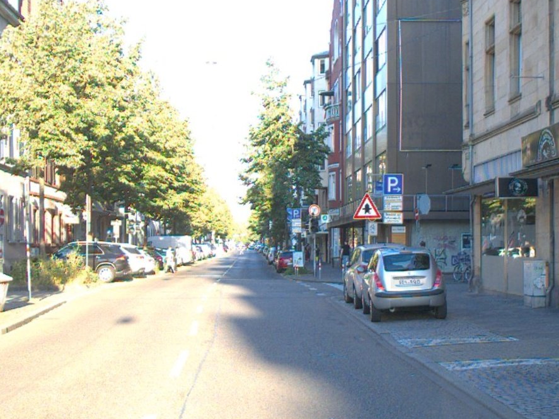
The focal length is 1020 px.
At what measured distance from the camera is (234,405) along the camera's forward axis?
10.2 metres

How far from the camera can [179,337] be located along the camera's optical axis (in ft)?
58.1

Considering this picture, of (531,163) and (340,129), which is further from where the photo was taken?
(340,129)

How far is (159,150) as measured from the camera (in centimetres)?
6700

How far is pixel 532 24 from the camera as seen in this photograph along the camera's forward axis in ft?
83.9

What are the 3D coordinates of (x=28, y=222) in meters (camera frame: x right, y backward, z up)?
(-14.34, -57.84, -0.74)

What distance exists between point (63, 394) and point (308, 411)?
2765mm

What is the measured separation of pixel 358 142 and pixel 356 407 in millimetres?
58767

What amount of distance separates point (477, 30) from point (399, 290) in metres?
12.4

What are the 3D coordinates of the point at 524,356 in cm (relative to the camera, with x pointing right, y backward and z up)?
(351, -1454, -201)

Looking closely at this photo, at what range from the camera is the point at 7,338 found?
1788 centimetres

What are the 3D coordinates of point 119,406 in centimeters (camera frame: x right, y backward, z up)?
(-159, -999, -186)

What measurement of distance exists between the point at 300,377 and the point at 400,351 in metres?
4.11

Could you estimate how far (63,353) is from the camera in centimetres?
1522

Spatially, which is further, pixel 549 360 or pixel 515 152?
pixel 515 152

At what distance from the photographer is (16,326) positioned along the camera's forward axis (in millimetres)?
19701

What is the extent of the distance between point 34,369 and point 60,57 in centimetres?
2814

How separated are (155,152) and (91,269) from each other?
93.6ft

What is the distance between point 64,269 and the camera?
38.7 metres

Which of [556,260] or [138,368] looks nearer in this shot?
[138,368]

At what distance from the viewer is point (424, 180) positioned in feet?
171

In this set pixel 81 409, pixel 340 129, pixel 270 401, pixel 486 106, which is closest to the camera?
pixel 81 409

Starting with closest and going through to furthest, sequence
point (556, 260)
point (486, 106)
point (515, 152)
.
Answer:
point (556, 260), point (515, 152), point (486, 106)
